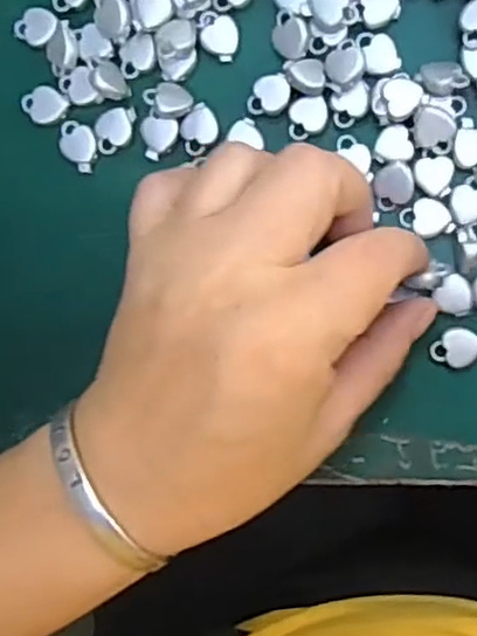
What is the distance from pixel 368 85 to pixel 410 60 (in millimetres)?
16

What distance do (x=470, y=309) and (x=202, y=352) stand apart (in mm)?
98

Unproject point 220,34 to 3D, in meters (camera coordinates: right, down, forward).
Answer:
(-0.006, -0.098, 0.254)

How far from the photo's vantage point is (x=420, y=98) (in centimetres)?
23.6

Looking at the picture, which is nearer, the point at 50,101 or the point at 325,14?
the point at 325,14

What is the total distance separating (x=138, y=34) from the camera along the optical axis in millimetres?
257

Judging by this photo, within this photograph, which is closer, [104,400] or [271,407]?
[271,407]

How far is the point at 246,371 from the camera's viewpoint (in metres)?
0.19

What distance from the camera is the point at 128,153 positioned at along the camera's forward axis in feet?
0.87

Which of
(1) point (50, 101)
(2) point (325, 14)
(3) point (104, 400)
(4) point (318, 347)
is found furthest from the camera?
(1) point (50, 101)

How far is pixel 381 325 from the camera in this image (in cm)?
22.6

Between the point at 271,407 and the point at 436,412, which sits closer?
the point at 271,407

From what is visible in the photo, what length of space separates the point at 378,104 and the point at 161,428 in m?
0.13

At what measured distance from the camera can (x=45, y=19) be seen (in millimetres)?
265

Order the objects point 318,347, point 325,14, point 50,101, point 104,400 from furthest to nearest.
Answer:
point 50,101 > point 325,14 > point 104,400 > point 318,347

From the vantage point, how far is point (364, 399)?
22.5cm

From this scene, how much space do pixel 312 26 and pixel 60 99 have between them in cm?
9.3

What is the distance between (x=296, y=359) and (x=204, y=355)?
2.4 cm

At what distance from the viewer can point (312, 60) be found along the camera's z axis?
0.25 m

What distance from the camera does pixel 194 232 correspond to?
0.681 feet

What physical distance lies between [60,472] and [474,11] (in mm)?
189

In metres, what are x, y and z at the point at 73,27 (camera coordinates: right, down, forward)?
(-0.058, -0.102, 0.263)

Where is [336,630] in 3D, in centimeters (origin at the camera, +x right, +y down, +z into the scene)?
(3.8, 12.2, 29.0)
